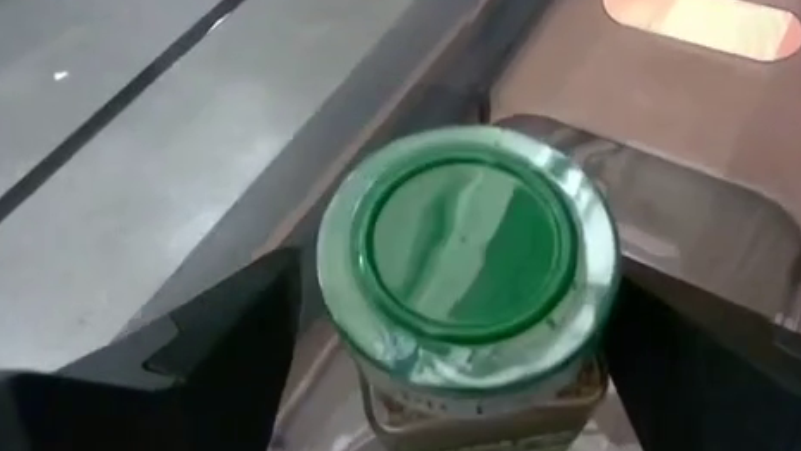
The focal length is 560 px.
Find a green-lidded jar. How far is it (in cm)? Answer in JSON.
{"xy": [469, 283], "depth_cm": 8.4}
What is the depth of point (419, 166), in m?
0.094
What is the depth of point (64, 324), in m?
1.236
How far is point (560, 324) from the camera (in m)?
0.080
